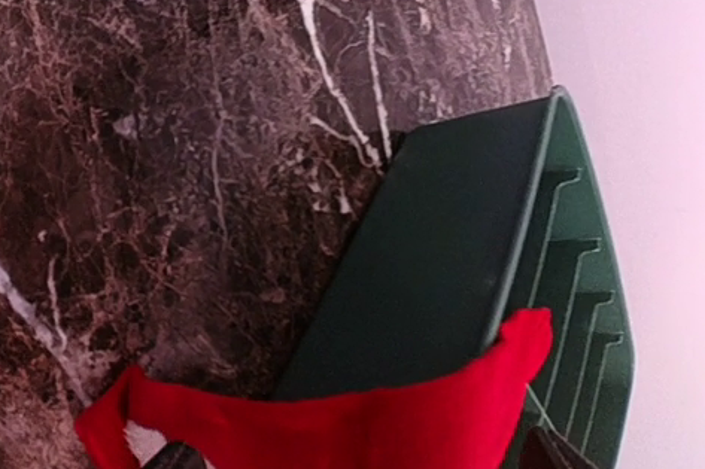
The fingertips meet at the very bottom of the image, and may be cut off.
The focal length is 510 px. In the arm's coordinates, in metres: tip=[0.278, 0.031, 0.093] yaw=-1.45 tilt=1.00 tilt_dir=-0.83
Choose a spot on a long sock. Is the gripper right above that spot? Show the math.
Long sock: at (336, 460)
Going straight down, the gripper lands at: (199, 403)
Offset right in the picture ≈ 0.017 m
Offset up in the picture ≈ -0.012 m
Picture right, in the arm's axes = (cos(yaw), sin(yaw)) = (cos(-1.45), sin(-1.45)) = (0.121, -0.993)
Picture up, in the arm's axes = (-sin(yaw), cos(yaw)) = (0.993, 0.121)
Move = offset right × picture right + offset up × picture up = 0.017 × (0.121, -0.993) + (-0.012) × (0.993, 0.121) = (-0.010, -0.018) m
Target = tip + move = (0.278, 0.031) + (-0.010, -0.018) = (0.268, 0.013) m
Length of the move = √((-0.010)² + (-0.018)²) = 0.021 m
Lined up (within 0.02 m)? 0.021 ≥ 0.02, so no
